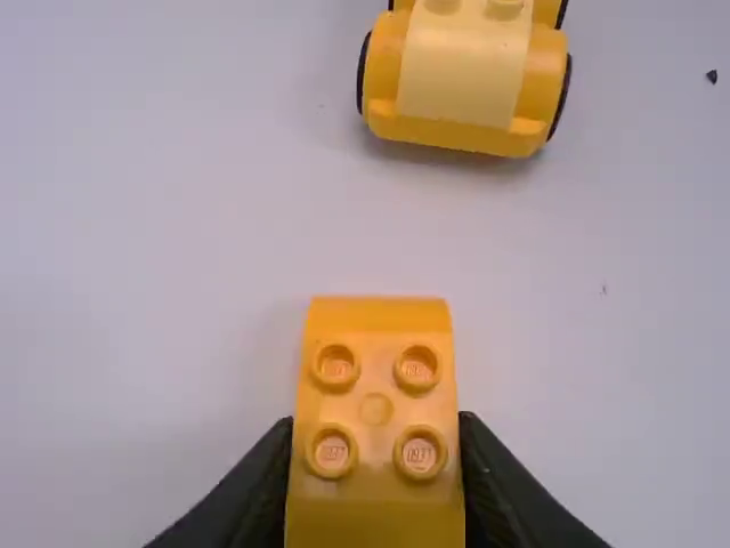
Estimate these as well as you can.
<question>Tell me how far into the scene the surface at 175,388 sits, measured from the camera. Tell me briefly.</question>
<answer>Roughly 110mm from the viewpoint.</answer>
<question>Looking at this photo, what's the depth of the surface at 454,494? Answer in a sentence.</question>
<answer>I'd say 79mm.</answer>
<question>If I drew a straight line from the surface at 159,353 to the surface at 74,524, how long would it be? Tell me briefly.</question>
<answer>Around 40mm.</answer>
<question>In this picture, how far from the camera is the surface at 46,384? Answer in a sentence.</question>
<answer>Its depth is about 111mm.</answer>
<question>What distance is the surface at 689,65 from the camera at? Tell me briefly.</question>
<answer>About 166mm from the camera.</answer>
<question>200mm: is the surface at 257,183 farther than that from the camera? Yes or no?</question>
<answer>no</answer>
